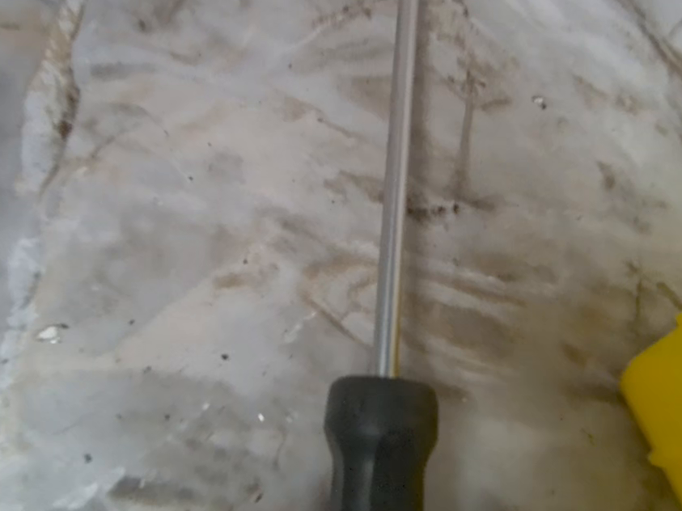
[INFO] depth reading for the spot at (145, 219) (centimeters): 12.0
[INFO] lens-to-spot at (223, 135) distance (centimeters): 12.7
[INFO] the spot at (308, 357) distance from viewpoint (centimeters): 11.9
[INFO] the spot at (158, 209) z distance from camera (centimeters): 12.1
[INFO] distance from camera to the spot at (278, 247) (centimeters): 12.3
